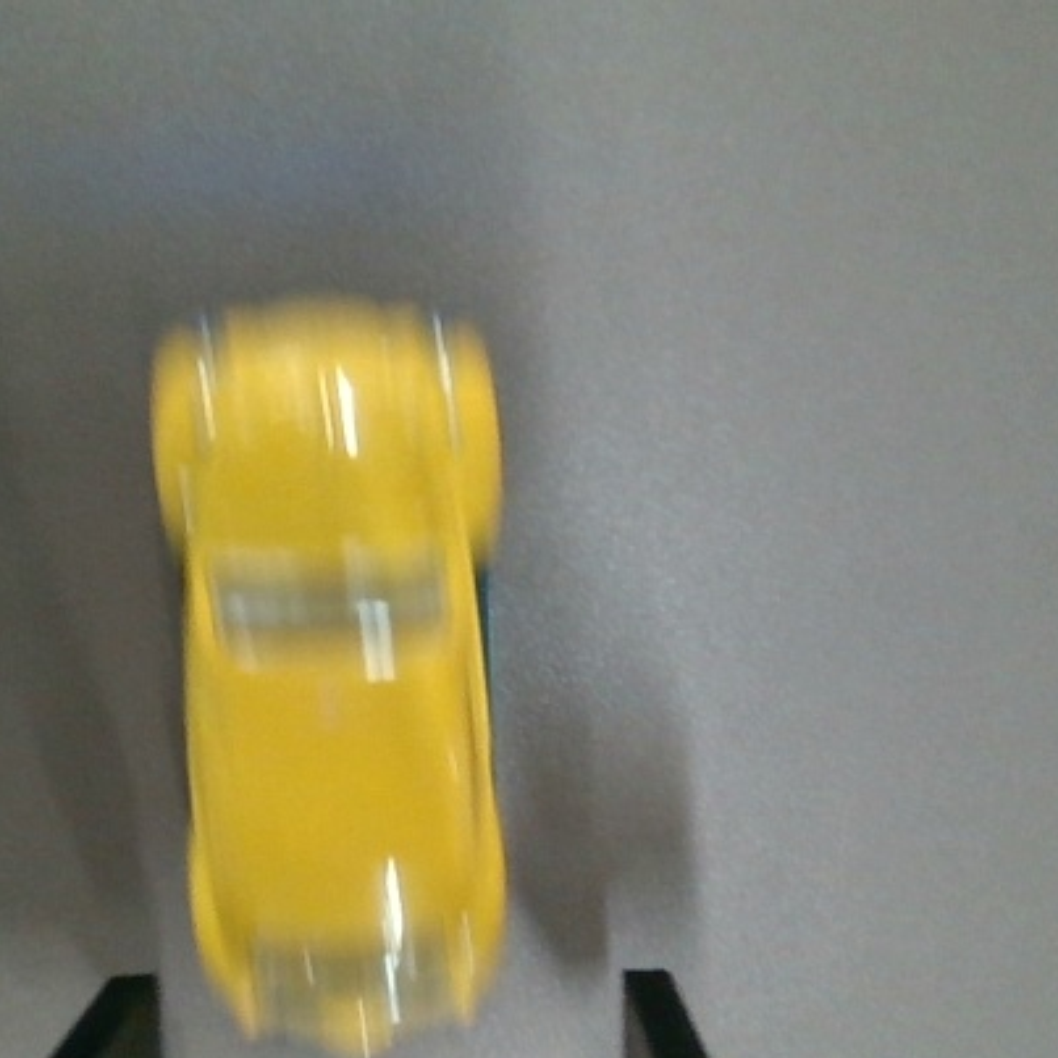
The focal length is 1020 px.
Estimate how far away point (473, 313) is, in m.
0.150
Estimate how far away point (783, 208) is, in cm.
15.2
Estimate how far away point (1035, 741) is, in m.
0.168
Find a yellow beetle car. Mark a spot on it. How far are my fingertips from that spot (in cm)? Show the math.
Where the fingertips would meet: pixel (393, 1004), depth ~ 16.4 cm
Yellow beetle car: pixel (332, 686), depth ~ 11.9 cm
Ahead = object depth - fingertip depth = 11.9 - 16.4 = -4.5 cm
Right of the fingertips ~ -0.4 cm
Down from the fingertips ~ -5.4 cm
Straight-line distance = sqrt(ahead**2 + right**2 + down**2) = sqrt((-4.5)**2 + (-0.4)**2 + (-5.4)**2) = 7.0 cm
